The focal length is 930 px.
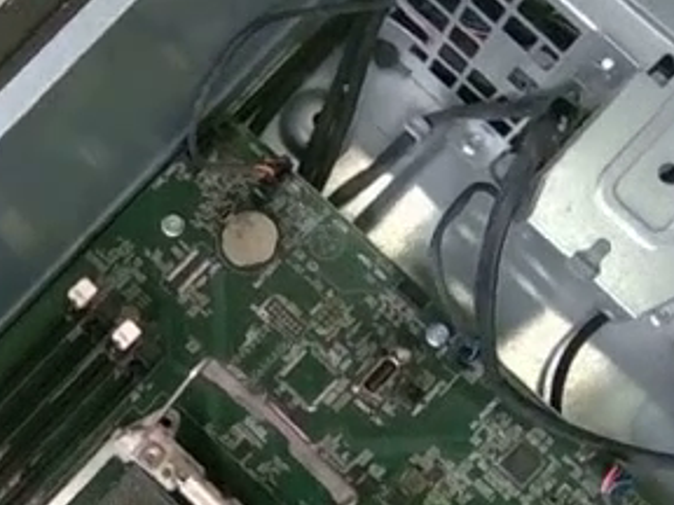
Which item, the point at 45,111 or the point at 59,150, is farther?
the point at 59,150

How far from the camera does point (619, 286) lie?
0.26m

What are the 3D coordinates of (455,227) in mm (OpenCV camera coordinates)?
(43, -8, 360)

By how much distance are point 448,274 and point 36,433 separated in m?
0.16

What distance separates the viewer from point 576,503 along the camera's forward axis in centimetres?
33.0

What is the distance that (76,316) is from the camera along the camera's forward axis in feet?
1.03

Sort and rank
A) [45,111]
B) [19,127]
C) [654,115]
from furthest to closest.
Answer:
1. [654,115]
2. [45,111]
3. [19,127]

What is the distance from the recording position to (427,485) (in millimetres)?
324

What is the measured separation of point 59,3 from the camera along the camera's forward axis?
0.608 ft

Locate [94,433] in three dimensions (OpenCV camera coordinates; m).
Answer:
(-0.083, 0.062, 0.310)

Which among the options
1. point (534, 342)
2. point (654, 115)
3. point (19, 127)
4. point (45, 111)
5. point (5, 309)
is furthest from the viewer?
point (534, 342)

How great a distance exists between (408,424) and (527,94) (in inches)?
4.57

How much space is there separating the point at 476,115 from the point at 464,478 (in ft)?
0.42

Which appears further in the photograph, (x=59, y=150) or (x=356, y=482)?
(x=356, y=482)

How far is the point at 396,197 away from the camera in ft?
1.18

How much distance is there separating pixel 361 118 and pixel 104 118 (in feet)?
0.44

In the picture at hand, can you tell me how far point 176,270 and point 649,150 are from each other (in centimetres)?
15.3

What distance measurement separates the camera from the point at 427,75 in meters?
0.36

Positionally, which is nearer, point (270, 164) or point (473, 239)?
point (270, 164)

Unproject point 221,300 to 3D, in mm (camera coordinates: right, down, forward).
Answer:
(-41, 17, 327)

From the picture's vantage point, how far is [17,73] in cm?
18.2

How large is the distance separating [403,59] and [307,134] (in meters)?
0.04

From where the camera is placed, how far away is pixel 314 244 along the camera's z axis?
13.24 inches
